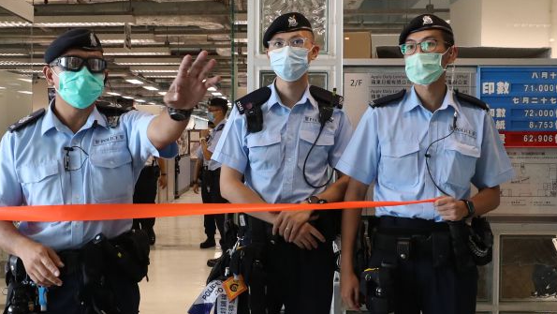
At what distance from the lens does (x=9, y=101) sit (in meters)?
3.88

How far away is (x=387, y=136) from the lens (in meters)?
2.68

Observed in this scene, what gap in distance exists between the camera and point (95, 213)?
211 cm

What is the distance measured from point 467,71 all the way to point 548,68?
0.32m

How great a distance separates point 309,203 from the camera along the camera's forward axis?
8.33 ft

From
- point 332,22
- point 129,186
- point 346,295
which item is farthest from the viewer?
point 332,22

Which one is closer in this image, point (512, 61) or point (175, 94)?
point (175, 94)

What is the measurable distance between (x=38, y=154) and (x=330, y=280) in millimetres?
1158

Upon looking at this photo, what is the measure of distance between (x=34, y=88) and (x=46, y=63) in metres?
2.29

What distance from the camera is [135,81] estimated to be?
1785 cm

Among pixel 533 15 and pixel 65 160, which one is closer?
pixel 65 160

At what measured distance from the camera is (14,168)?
222cm

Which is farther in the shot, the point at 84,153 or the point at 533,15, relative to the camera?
the point at 533,15

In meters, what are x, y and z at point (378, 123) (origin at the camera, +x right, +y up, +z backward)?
(0.36, 0.12, -2.70)

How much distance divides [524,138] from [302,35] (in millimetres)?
1094

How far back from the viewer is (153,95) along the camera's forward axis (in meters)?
22.6

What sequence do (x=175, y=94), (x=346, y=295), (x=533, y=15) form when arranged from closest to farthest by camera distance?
(x=175, y=94) → (x=346, y=295) → (x=533, y=15)

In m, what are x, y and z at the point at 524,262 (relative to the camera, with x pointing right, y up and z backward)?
(1.05, -0.46, -3.22)

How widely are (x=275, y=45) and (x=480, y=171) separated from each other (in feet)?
2.89

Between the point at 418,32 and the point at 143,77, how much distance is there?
49.1 ft

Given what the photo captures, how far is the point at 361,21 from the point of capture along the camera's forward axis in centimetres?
902

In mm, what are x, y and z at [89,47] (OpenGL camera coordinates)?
(-570, 329, -2195)

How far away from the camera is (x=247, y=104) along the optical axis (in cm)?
271
